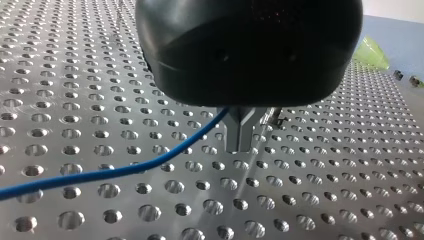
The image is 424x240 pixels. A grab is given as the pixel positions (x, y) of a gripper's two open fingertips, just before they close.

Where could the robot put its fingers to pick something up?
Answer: [[115, 181], [218, 133]]

